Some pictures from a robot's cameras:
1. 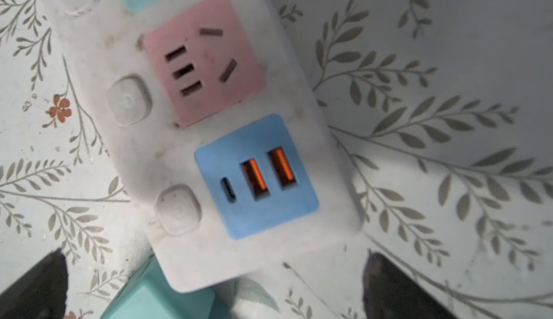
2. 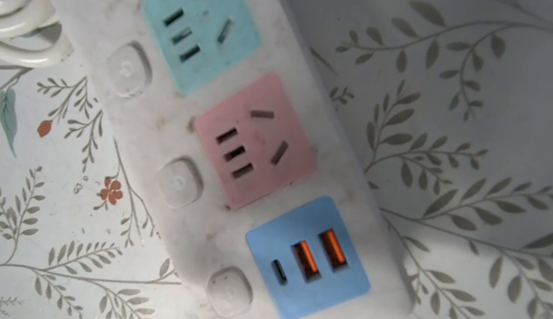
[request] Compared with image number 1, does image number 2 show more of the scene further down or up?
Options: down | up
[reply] up
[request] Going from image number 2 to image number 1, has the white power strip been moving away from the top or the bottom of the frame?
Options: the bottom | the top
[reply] the bottom
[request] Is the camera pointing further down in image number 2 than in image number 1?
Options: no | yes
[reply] no
